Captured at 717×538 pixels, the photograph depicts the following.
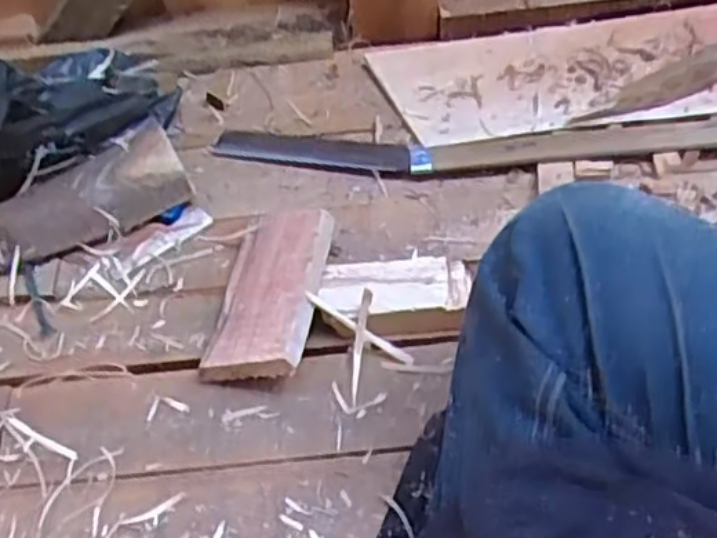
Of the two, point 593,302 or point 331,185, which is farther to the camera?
point 331,185

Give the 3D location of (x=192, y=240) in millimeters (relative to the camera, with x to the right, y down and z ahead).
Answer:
(-143, -24, 727)

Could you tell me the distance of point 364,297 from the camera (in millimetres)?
634

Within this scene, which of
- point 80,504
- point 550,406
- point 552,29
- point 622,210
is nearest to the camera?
point 550,406

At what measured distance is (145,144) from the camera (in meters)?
0.761

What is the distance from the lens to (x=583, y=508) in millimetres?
390

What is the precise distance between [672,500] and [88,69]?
26.28 inches

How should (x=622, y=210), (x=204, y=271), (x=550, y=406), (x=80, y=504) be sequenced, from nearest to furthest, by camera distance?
(x=550, y=406) → (x=622, y=210) → (x=80, y=504) → (x=204, y=271)

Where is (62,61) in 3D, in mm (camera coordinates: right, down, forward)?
(-294, -206, 838)

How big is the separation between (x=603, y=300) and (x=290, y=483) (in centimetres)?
27.4

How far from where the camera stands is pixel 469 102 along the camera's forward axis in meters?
0.790

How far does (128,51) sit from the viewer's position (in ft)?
2.825

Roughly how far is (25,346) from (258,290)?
196 mm

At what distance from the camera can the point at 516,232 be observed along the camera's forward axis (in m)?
0.463

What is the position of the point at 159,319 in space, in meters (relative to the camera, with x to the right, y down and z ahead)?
(-0.162, 0.041, 0.684)

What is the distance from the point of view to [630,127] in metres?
0.748

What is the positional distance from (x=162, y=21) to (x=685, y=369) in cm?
67.5

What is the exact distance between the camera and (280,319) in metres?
0.622

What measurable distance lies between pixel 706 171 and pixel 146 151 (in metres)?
0.493

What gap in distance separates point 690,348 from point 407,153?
0.404 meters

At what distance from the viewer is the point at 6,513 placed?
1.945 ft

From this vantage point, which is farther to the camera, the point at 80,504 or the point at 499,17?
the point at 499,17

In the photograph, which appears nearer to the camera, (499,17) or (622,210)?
(622,210)
